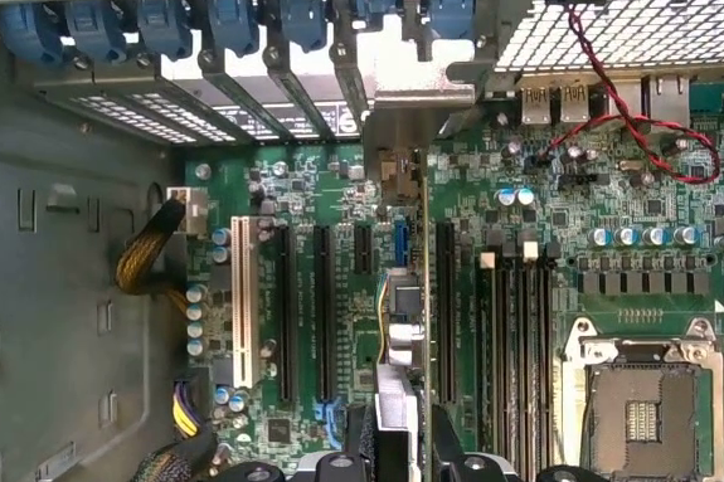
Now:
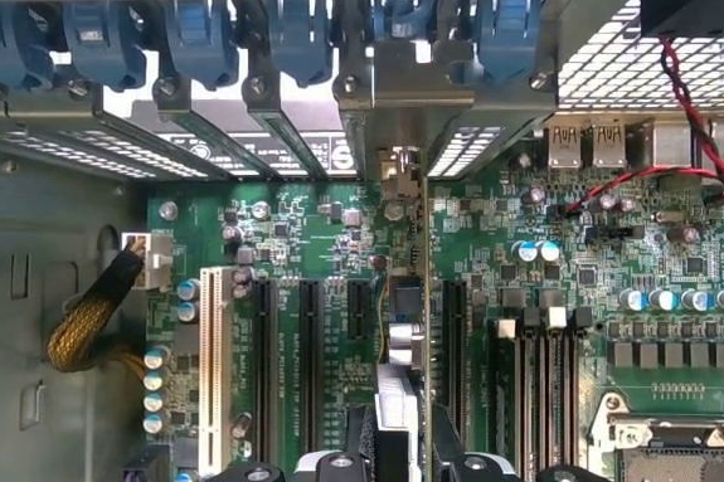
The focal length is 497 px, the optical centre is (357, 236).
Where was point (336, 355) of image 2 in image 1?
[346, 290]
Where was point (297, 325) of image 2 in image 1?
[313, 265]
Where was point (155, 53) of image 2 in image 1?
[199, 31]
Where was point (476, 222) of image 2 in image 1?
[463, 174]
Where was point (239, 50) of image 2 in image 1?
[260, 27]
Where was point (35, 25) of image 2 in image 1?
[115, 14]
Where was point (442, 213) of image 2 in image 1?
[434, 167]
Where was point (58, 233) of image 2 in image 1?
[118, 184]
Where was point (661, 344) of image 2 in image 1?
[624, 275]
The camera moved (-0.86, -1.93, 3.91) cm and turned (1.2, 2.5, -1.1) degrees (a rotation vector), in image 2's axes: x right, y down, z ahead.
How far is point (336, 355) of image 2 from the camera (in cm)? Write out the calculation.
In image 1: (346, 290)
Lens distortion: small
Corrected for the turn = (346, 290) rotated by (-1.2, -2.5, 1.1) degrees = (323, 300)
Parallax in y = 300 - 355 = -55 px
Pixels from centre = 300 - 236 = 64 px
Depth = (focal length * move down - pixels from centre * move ahead) / parallax = (497 * (-1.93) - 64 * 3.91) / (-55) = (-959.21 - 250.24) / (-55) = -1209.45 / (-55) = 22.0 cm
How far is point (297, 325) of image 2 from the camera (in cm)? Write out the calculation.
In image 1: (313, 265)
Lens distortion: small
Corrected for the turn = (313, 265) rotated by (-1.2, -2.5, 1.1) degrees = (290, 275)
Parallax in y = 275 - 325 = -50 px
Pixels from centre = 275 - 236 = 39 px
Depth = (focal length * move down - pixels from centre * move ahead) / parallax = (497 * (-1.93) - 39 * 3.91) / (-50) = (-959.21 - 152.49) / (-50) = -1111.7 / (-50) = 22.2 cm
